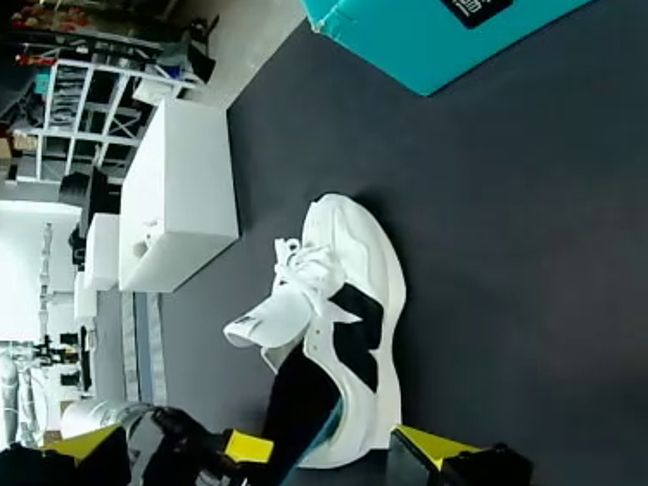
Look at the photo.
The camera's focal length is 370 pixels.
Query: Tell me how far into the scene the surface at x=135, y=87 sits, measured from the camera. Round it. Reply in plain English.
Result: From where the picture was taken, the surface at x=135, y=87 is about 3.2 m away.
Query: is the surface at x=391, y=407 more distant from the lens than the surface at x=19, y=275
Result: No
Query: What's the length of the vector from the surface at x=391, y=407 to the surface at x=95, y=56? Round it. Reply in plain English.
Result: From the surface at x=391, y=407 to the surface at x=95, y=56 it is 3.6 m.
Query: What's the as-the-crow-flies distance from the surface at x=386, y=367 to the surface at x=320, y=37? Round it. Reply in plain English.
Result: The straight-line distance between the surface at x=386, y=367 and the surface at x=320, y=37 is 0.5 m.
